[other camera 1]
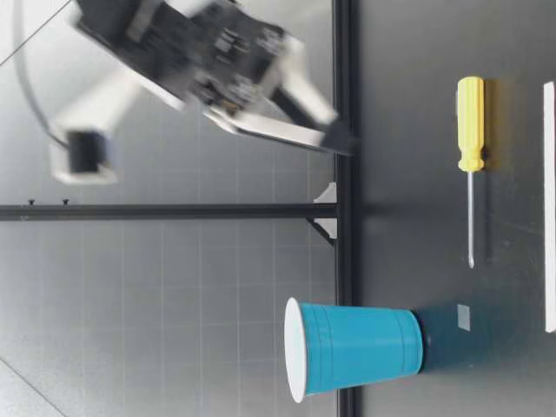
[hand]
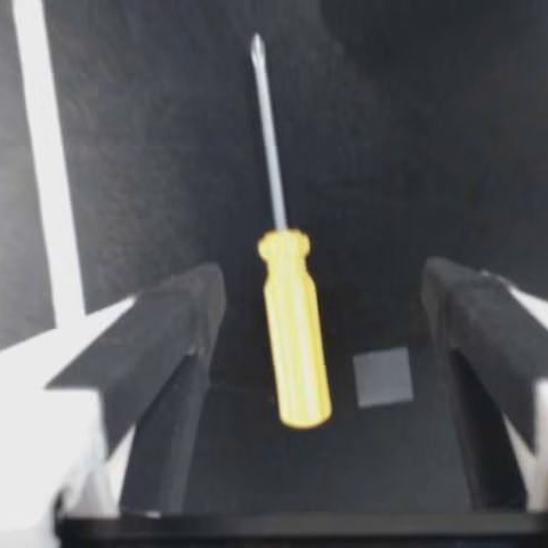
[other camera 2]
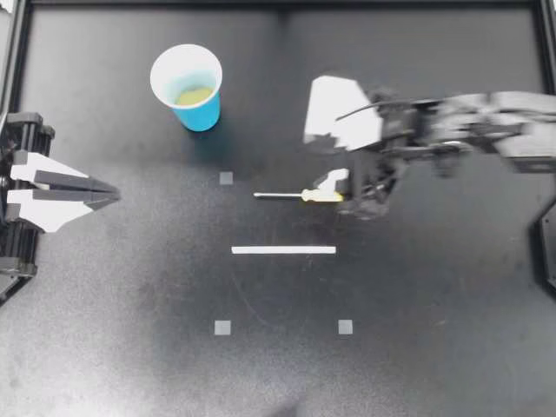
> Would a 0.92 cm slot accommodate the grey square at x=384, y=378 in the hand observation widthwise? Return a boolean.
false
